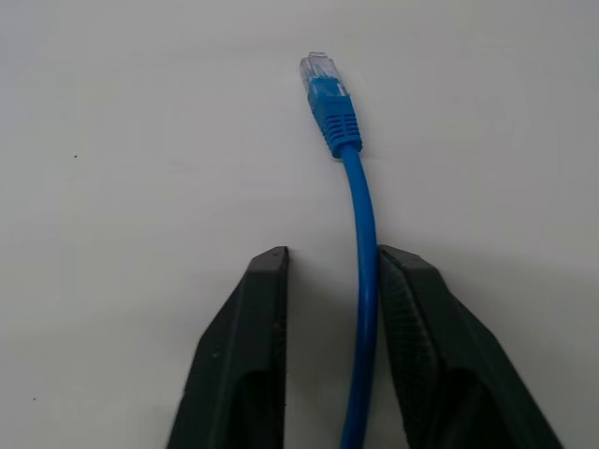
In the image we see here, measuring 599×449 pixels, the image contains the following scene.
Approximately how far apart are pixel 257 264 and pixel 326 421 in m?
0.04

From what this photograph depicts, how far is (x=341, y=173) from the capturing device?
0.367 ft

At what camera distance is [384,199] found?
107 millimetres

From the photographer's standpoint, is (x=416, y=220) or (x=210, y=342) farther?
(x=416, y=220)

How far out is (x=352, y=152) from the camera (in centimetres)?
10.3

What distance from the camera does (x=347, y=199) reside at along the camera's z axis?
0.11 metres

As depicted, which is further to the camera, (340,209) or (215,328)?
(340,209)

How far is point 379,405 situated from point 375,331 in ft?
0.06

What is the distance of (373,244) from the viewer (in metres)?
0.09

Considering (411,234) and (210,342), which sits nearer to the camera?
(210,342)

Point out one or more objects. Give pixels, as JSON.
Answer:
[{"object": "blue cable", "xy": [360, 243]}]

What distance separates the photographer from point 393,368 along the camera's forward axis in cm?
7.8

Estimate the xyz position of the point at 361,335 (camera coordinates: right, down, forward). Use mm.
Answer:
(15, 25, 84)

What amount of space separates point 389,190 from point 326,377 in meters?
0.06

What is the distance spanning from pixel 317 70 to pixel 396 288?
75 millimetres

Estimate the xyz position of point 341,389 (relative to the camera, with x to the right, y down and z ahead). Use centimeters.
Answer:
(1.1, 4.0, 8.9)

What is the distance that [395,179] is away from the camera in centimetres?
11.0

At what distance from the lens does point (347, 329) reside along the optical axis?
0.311 feet
